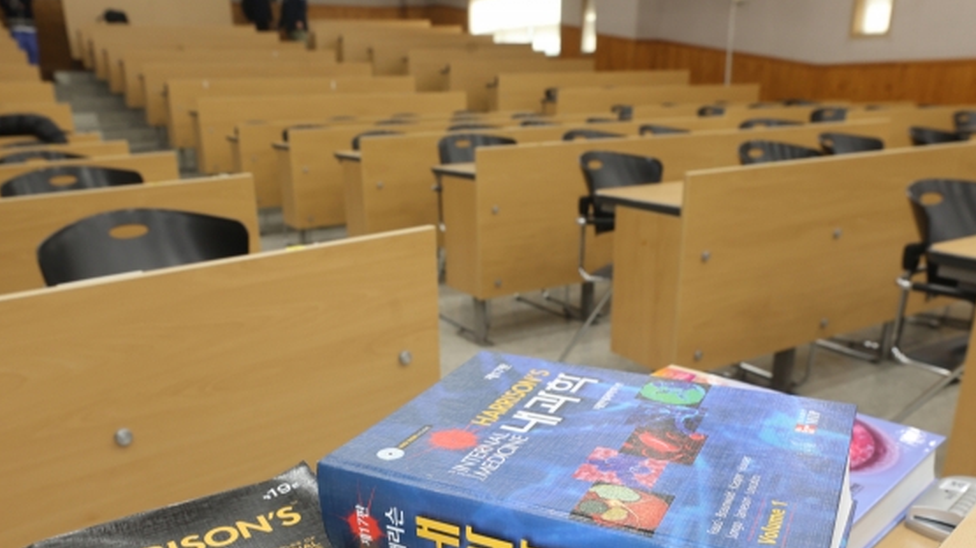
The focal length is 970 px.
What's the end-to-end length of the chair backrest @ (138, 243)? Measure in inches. approximately 17.3 inches
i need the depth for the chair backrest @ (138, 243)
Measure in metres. approximately 2.029 metres
